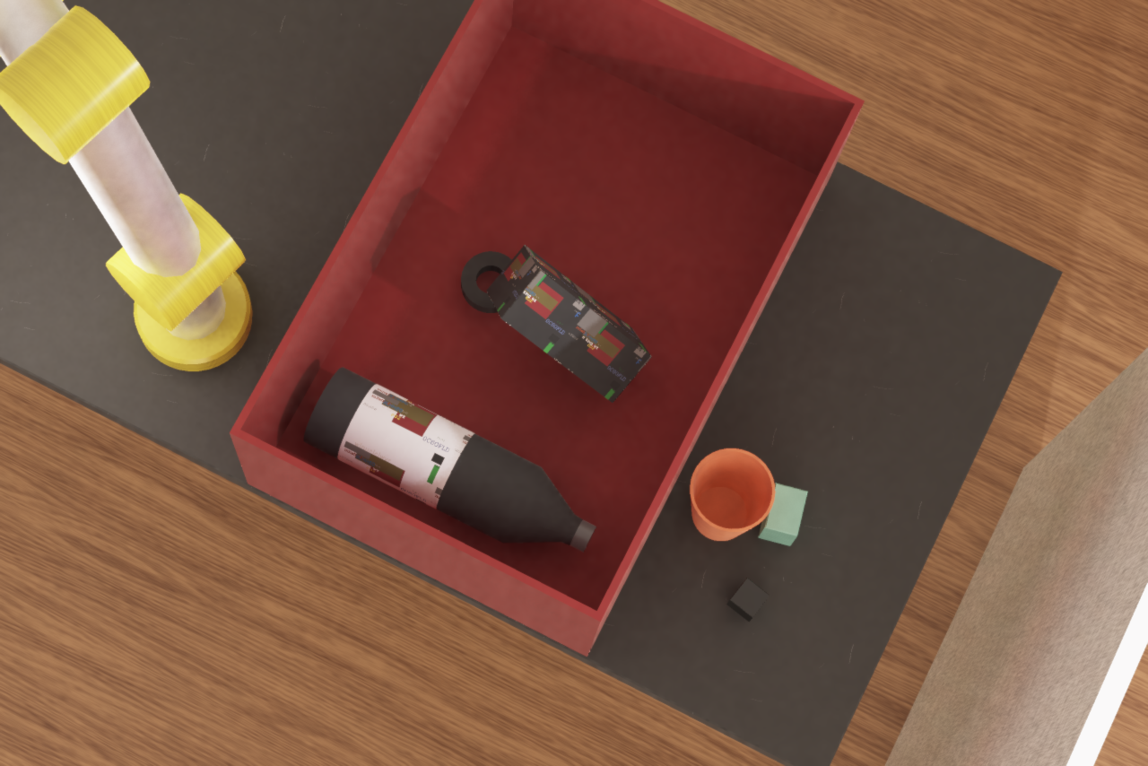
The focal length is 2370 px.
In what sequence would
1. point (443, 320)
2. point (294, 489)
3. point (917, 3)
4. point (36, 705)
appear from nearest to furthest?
1. point (294, 489)
2. point (443, 320)
3. point (36, 705)
4. point (917, 3)

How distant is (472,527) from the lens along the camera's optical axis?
2488 millimetres

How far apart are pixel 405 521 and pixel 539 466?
225 mm

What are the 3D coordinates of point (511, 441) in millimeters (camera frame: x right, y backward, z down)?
(-66, -2515, 62)

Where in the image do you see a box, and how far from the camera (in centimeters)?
(568, 324), 241.5 centimeters

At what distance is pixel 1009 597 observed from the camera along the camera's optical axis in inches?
110.24

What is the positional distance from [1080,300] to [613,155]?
39.97 inches

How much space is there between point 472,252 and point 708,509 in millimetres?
378

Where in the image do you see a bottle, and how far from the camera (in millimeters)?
(441,464), 2415 millimeters

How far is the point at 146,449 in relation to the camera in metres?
3.23

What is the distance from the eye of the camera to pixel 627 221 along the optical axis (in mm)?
2587

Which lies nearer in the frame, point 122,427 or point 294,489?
point 294,489

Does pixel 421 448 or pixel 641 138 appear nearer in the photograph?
pixel 421 448

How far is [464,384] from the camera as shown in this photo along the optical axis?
2529 mm

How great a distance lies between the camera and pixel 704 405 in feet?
7.58

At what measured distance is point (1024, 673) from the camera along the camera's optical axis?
95.61 inches

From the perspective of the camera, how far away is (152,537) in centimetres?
319.5

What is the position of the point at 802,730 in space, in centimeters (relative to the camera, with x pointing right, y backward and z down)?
(23.6, -245.3, 36.0)

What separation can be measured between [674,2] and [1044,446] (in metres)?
0.83
